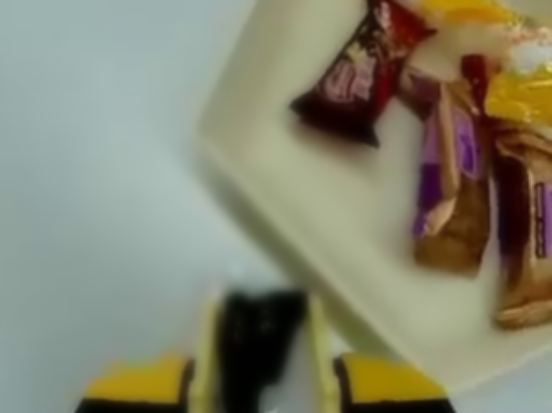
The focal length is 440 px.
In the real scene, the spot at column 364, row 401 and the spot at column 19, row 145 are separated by 17cm, point to point.
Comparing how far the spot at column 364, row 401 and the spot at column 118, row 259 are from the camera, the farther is the spot at column 118, row 259.
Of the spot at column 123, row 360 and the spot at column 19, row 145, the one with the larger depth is the spot at column 19, row 145.
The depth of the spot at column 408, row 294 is 15cm.
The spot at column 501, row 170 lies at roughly 15cm from the camera.
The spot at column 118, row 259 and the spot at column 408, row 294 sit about 10cm from each other.
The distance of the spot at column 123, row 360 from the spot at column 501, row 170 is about 16cm.
